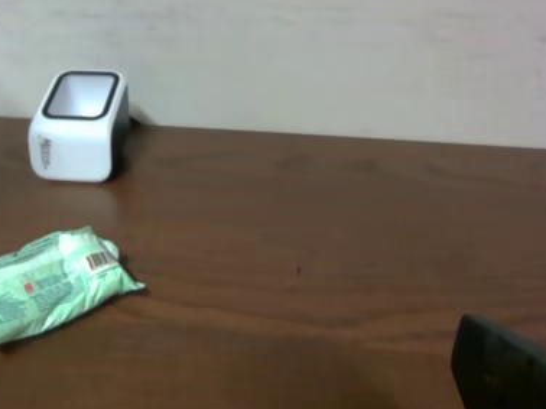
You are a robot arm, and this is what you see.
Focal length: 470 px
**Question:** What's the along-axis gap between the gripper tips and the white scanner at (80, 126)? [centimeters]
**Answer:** The white scanner at (80, 126): 38.4 centimeters.

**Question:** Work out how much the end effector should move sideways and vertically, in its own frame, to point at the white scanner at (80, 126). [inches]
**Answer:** Move the gripper 5.1 inches to the left and 2.4 inches down.

